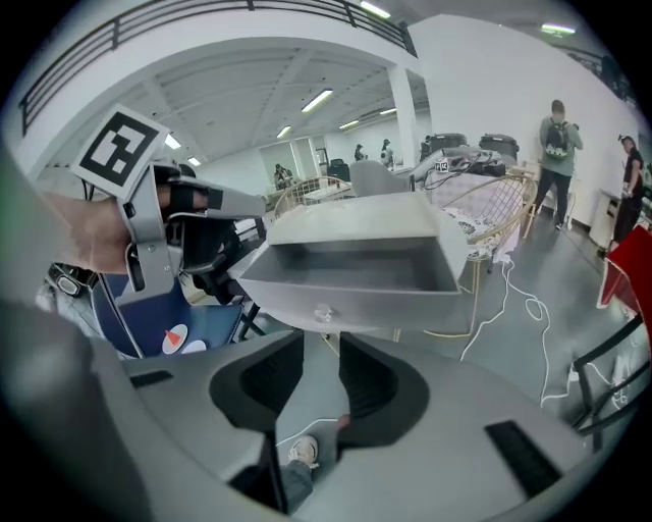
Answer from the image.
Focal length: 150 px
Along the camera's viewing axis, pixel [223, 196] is 12.8 cm out.
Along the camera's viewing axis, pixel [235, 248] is 103.1 cm out.
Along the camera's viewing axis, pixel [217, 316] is 56.1 cm out.
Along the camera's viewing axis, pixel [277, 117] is 335.7 cm out.
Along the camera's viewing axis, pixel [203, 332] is 49.5 cm out.
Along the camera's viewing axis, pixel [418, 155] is 224.3 cm out.
